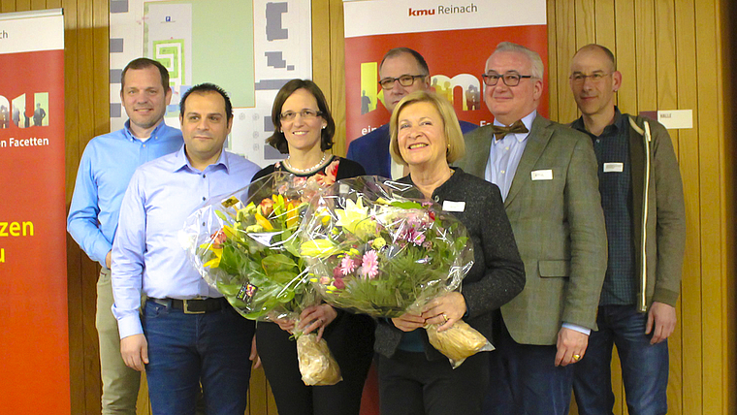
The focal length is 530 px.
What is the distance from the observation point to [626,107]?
10.4 feet

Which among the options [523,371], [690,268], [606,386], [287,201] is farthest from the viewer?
[690,268]

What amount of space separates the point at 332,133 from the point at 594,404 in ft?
5.98

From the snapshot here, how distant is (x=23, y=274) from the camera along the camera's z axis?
3.18 meters

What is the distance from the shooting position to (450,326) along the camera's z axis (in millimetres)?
1543

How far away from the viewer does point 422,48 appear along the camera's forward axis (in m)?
3.20

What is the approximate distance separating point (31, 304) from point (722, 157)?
13.6 ft

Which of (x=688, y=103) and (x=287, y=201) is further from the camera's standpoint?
(x=688, y=103)

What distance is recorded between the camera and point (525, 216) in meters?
2.11

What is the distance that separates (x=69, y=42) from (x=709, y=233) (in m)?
4.23

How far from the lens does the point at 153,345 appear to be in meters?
2.20

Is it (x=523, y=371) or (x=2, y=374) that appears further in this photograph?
(x=2, y=374)

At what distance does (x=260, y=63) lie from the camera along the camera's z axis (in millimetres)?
3412

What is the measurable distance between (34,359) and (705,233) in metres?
4.01

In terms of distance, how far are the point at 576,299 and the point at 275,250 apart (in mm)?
1191

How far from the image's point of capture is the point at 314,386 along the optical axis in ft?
6.18

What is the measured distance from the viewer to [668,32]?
3.13 m

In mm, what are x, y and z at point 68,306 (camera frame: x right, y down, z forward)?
(-1984, 657, 3518)

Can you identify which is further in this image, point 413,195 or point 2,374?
point 2,374

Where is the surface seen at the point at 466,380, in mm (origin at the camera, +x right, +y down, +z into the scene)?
(300, 527, 1621)

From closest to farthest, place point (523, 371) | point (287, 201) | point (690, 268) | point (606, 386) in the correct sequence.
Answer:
point (287, 201) < point (523, 371) < point (606, 386) < point (690, 268)

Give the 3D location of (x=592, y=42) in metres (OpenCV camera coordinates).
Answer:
(1.35, -0.99, 3.19)

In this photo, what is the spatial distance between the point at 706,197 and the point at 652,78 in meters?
0.76
